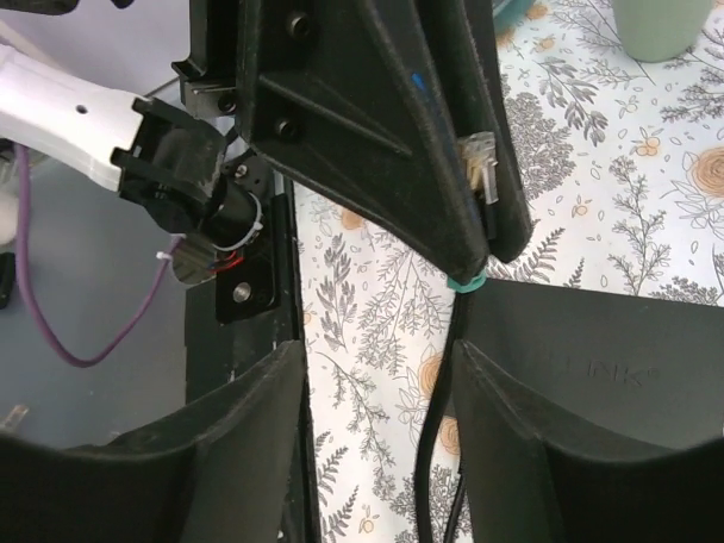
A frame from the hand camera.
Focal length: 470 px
Would the hand remain short of the floral cloth @ column 641, row 155 following a 20 inches forward move along its axis? -> no
Is the target, the floral cloth @ column 641, row 155, left or right of where the fingers are? -> right
